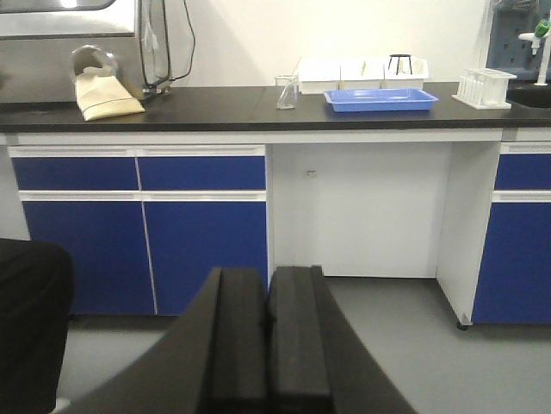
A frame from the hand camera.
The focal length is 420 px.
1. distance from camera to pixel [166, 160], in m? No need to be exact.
1.3 metres
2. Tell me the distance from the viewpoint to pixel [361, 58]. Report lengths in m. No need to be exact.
1.8 metres
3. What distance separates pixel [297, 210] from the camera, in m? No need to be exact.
1.7 metres
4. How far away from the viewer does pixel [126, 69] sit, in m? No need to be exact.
1.4 metres
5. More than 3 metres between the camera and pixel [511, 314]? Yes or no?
No
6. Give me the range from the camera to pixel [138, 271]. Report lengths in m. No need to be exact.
1.4 metres
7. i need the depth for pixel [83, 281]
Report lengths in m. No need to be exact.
1.4 metres
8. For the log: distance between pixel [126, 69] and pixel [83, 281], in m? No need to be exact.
0.7 metres
